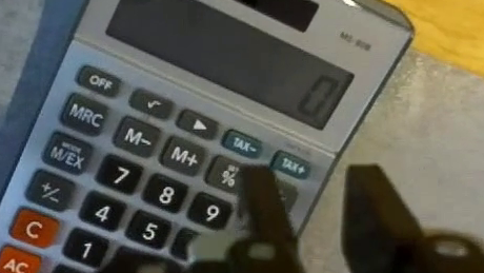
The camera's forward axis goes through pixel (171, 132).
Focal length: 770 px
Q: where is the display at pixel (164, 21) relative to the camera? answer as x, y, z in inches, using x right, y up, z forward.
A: -0.1, 1.4, 9.9
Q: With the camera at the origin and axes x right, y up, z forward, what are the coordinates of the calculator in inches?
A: 0.8, 1.1, 10.2
